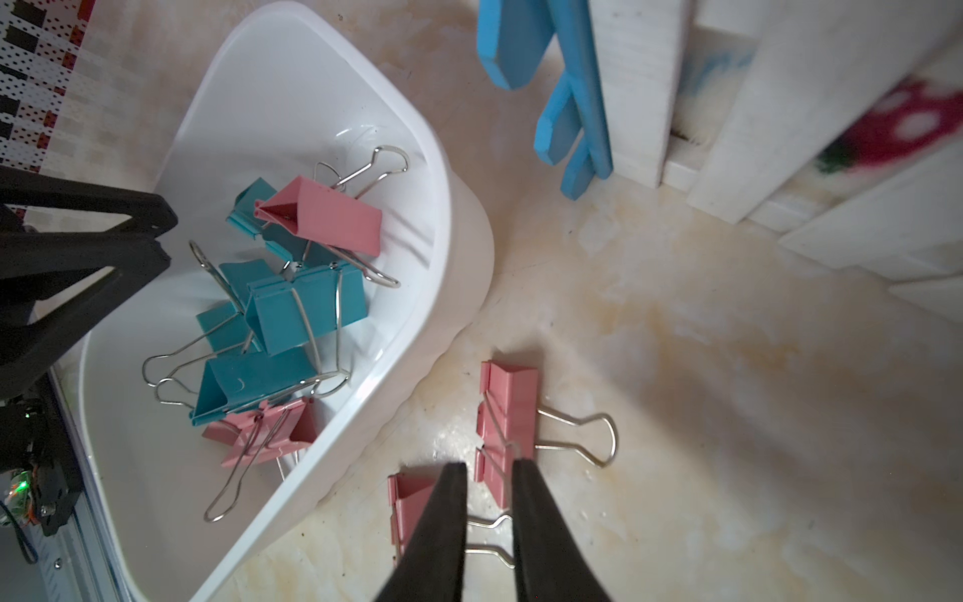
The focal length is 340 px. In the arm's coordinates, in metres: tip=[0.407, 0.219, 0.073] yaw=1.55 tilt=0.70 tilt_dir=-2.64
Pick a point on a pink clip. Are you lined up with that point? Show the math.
Pink clip: pixel (508, 411)
Going straight down, the gripper lands at: (532, 442)
Gap right in the picture ≈ -0.006 m
Gap up in the picture ≈ 0.012 m
Picture right, in the arm's axes = (cos(yaw), sin(yaw)) = (cos(1.55), sin(1.55)) = (0.021, 1.000)
Picture up, in the arm's axes = (-sin(yaw), cos(yaw)) = (-1.000, 0.021)
Move = gap right × picture right + gap up × picture up = -0.006 × (0.021, 1.000) + 0.012 × (-1.000, 0.021) = (-0.012, -0.006) m
Goal = tip + move = (0.407, 0.219) + (-0.012, -0.006) = (0.395, 0.213) m
Distance to move = √((-0.012)² + (-0.006)²) = 0.013 m
Lined up (within 0.02 m)? 0.013 < 0.02, so yes
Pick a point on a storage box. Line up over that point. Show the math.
Storage box: pixel (444, 218)
Going straight down, the gripper lands at: (532, 442)
Gap right in the picture ≈ -0.011 m
Gap up in the picture ≈ 0.073 m
Picture right, in the arm's axes = (cos(yaw), sin(yaw)) = (cos(1.55), sin(1.55)) = (0.021, 1.000)
Picture up, in the arm's axes = (-sin(yaw), cos(yaw)) = (-1.000, 0.021)
Move = gap right × picture right + gap up × picture up = -0.011 × (0.021, 1.000) + 0.073 × (-1.000, 0.021) = (-0.073, -0.009) m
Goal = tip + move = (0.407, 0.219) + (-0.073, -0.009) = (0.334, 0.210) m
Distance to move = √((-0.073)² + (-0.009)²) = 0.074 m
Lined up before the move (within 0.02 m)? 0.074 ≥ 0.02, so no
